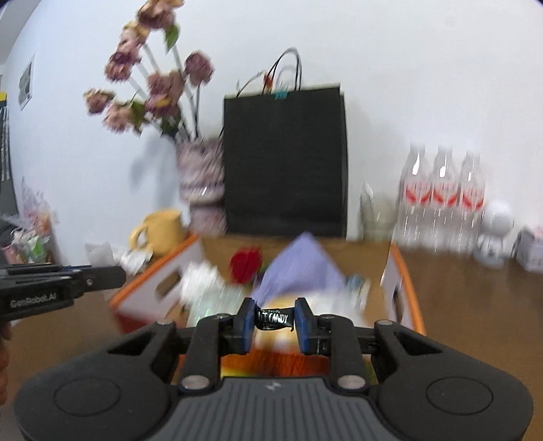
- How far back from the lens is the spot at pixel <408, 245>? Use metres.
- 0.528 m from the camera.
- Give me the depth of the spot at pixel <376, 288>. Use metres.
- Approximately 0.383 m.
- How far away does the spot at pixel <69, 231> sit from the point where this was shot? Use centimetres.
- 119.1 cm or so.
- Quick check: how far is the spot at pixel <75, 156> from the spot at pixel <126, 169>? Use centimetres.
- Close to 43.5 cm.
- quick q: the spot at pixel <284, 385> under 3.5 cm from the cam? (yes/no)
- no
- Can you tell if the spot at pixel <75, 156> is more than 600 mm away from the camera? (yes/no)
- yes
